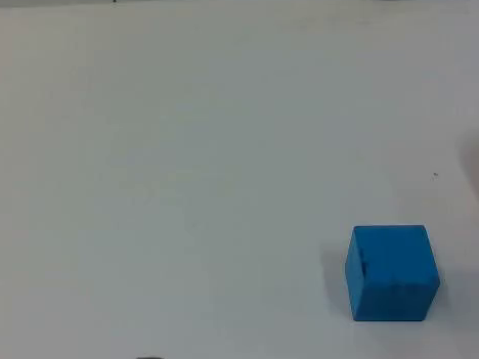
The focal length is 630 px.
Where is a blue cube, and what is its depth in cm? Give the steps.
Location: (391, 270)
Endpoints: (392, 226), (392, 320)
Span in the image = 320 - 226 = 94 px
True span ≈ 6.7 cm
Distance = focal length · true span / span in the image = 630 · 6.7 / 94 = 44.9 cm
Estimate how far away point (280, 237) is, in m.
0.508
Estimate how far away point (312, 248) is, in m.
0.499
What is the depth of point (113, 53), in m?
0.689
